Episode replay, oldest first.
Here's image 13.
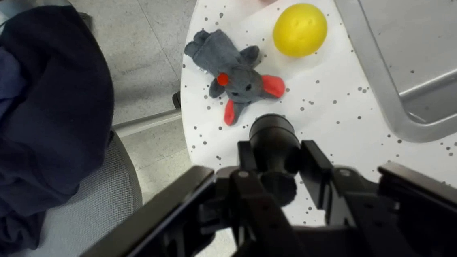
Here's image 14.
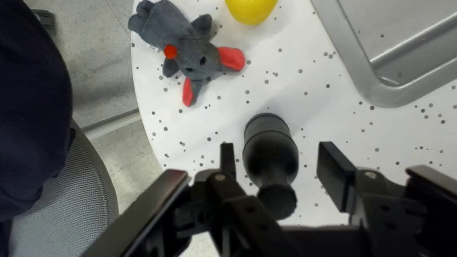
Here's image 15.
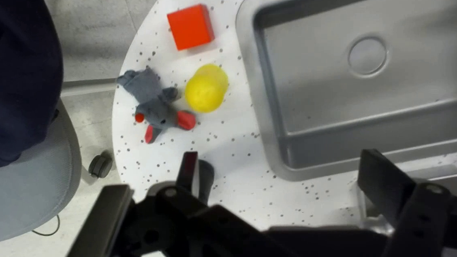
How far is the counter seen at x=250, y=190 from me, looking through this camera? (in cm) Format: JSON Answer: {"answer_cm": 31.9}
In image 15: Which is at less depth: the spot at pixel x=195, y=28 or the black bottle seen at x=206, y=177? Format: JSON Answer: {"answer": "spot at pixel x=195, y=28"}
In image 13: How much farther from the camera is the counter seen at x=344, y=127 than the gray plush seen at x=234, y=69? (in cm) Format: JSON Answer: {"answer_cm": 3.6}
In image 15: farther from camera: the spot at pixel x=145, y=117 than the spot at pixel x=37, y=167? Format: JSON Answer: {"answer": false}
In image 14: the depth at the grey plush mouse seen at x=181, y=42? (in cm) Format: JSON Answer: {"answer_cm": 17.9}
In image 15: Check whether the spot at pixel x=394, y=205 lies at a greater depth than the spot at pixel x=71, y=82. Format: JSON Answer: {"answer": false}
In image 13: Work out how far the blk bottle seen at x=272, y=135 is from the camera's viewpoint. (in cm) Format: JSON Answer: {"answer_cm": 17.2}
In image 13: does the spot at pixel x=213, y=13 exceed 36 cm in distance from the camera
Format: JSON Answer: {"answer": false}
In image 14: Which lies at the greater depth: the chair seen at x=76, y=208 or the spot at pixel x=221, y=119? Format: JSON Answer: {"answer": "chair seen at x=76, y=208"}
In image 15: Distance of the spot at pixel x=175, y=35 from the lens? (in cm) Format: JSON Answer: {"answer_cm": 24.3}
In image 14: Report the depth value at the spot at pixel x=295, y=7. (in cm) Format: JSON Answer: {"answer_cm": 20.6}
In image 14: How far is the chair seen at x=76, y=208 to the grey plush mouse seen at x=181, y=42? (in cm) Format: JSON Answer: {"answer_cm": 31.8}
